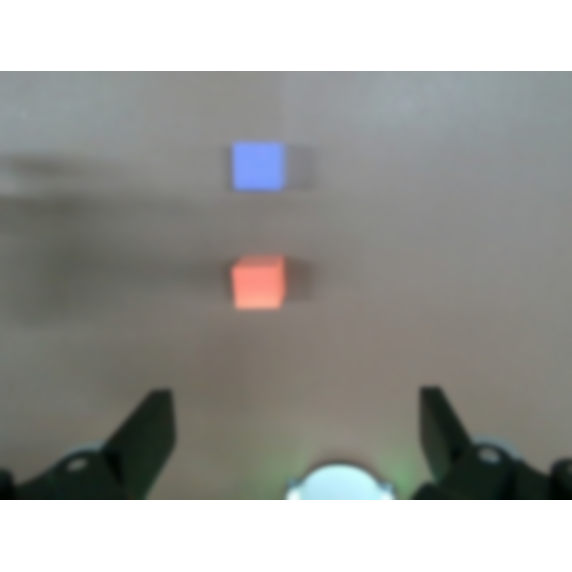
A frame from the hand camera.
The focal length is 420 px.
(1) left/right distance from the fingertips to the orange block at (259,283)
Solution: 76 millimetres to the left
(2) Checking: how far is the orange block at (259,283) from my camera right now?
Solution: 576 millimetres
